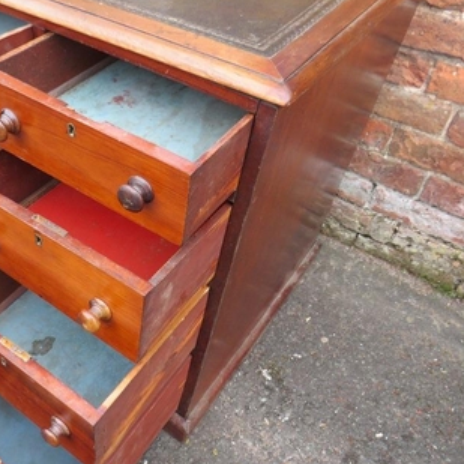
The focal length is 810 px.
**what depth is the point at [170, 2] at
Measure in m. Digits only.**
1.34

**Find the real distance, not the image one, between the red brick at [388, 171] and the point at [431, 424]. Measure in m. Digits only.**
0.64

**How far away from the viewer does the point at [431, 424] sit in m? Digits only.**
1.81

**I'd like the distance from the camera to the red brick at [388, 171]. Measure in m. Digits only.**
2.07

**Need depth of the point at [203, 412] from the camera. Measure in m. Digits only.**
1.78

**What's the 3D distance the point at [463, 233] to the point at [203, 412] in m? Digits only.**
0.81

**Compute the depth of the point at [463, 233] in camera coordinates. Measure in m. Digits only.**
2.01

